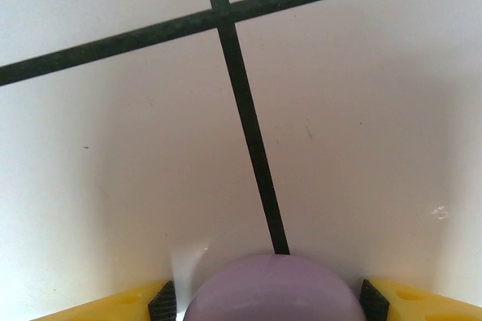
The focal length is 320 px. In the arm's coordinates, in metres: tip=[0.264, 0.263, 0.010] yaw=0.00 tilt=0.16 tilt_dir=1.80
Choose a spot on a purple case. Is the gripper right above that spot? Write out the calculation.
Purple case: at (272, 314)
Spot straight below the gripper: (266, 298)
Error right in the picture ≈ 0.002 m
Error up in the picture ≈ 0.010 m (measured in the arm's xy plane; from this camera angle, the point appears below the landing spot)
Picture right, in the arm's axes = (cos(yaw), sin(yaw)) = (cos(0.00), sin(0.00)) = (1.000, 0.000)
Picture up, in the arm's axes = (-sin(yaw), cos(yaw)) = (0.000, 1.000)
Move = error right × picture right + error up × picture up = 0.002 × (1.000, 0.000) + 0.010 × (0.000, 1.000) = (0.002, 0.010) m
New position = tip + move = (0.264, 0.263) + (0.002, 0.010) = (0.266, 0.273) m
Length of the move = √(0.002² + 0.010²) = 0.010 m
Lined up (within 0.02 m)? 0.010 < 0.02, so yes
